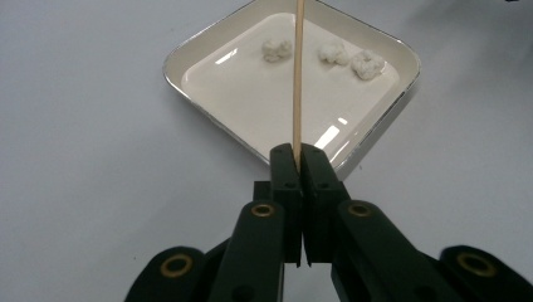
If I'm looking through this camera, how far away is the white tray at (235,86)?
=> The camera is 8.1 in from the white tray at (235,86).
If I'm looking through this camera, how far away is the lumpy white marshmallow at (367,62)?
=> The camera is 8.2 in from the lumpy white marshmallow at (367,62).
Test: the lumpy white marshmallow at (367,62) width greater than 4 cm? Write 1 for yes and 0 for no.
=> 0
